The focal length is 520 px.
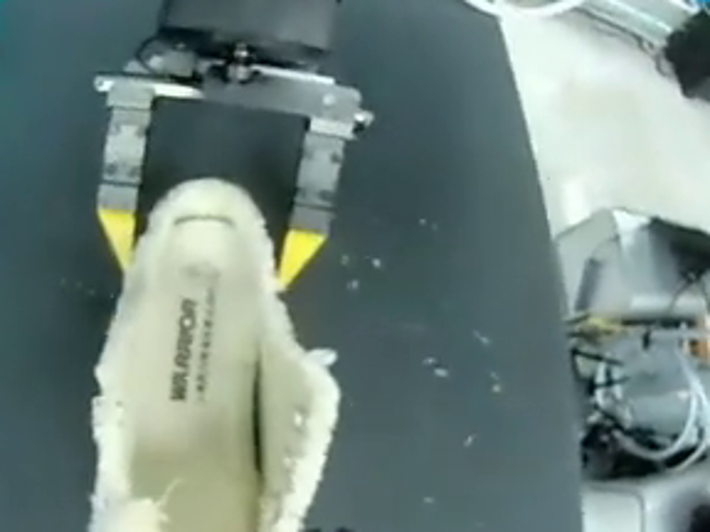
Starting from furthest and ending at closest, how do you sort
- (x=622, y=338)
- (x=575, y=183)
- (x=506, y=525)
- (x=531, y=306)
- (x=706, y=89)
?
1. (x=706, y=89)
2. (x=575, y=183)
3. (x=622, y=338)
4. (x=531, y=306)
5. (x=506, y=525)

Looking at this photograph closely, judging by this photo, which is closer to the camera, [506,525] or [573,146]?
[506,525]

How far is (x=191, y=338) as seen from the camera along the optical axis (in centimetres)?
24.7

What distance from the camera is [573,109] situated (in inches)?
61.53

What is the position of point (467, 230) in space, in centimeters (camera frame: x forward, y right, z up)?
(35.1, 7.6, 2.6)

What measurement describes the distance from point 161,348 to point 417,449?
158mm

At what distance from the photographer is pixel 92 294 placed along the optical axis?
264mm

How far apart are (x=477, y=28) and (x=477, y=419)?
13.28 inches

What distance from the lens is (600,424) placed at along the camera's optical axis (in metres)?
1.01

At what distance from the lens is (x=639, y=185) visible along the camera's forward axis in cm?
157.1

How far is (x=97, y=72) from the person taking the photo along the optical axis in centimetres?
30.7

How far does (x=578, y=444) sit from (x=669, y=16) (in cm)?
196.3

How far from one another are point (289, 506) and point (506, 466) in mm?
183

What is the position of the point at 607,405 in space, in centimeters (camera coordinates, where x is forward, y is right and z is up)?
(102.8, 56.4, -28.7)

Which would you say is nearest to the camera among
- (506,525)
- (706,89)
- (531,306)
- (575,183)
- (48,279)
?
(48,279)

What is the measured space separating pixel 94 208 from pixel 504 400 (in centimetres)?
28.0

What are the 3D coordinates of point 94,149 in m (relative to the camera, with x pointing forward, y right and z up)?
(0.291, -0.158, 0.078)

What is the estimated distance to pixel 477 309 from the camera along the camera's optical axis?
0.33 m

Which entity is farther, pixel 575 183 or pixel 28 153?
pixel 575 183

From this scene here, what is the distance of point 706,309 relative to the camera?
3.425ft

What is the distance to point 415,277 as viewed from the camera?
12.85 inches

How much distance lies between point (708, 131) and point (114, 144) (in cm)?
245.6

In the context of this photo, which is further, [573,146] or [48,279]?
[573,146]
